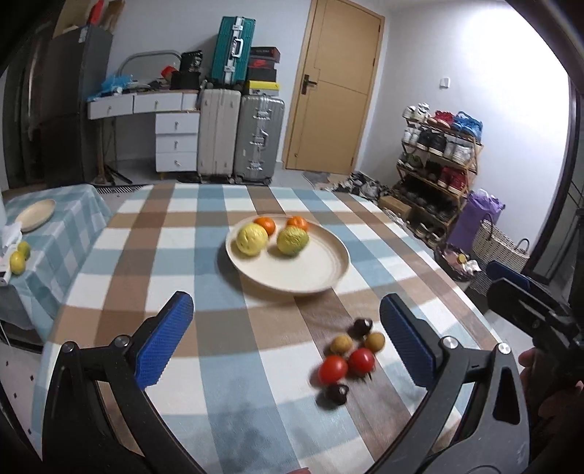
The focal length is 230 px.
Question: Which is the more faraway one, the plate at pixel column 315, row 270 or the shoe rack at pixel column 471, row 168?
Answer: The shoe rack, it's more distant.

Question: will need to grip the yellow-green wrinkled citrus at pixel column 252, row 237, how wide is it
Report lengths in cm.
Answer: Around 4.3cm across.

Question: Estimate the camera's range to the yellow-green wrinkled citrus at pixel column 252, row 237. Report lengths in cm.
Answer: Close to 32.9cm.

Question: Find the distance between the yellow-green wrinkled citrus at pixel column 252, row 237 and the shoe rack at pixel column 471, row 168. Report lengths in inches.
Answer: 66.2in or so.

